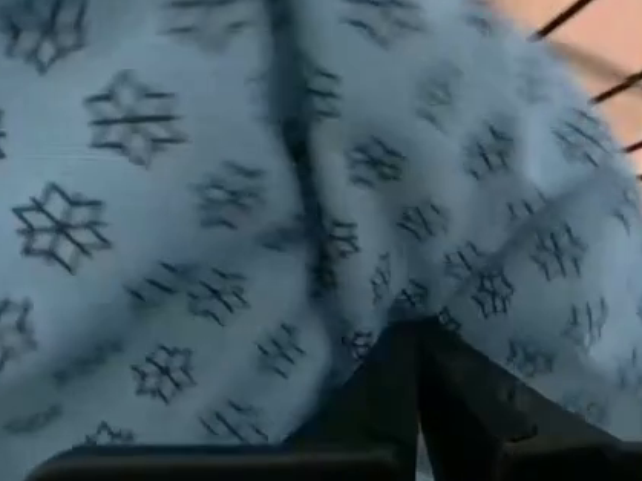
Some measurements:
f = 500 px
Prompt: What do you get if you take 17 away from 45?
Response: Taking 17 away from 45 leaves 28.

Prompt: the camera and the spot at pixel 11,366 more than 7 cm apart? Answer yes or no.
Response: Yes

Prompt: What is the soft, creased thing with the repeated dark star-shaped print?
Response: A piece of patterned fabric

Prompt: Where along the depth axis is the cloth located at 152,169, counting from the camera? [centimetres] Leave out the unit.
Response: 9

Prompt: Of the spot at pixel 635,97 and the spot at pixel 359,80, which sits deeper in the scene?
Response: spot at pixel 635,97

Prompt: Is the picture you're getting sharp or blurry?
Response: Somewhat blurry

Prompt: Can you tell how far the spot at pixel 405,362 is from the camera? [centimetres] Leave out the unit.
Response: 8

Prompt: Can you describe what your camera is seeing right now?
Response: A pale blue fabric with dark snowflake-like shapes printed on it fills most of the view, with folds running through it. Dark gripper parts show at the bottom edge, and a few thin dark bars stand out against a peach-coloured surface in the top right corner.

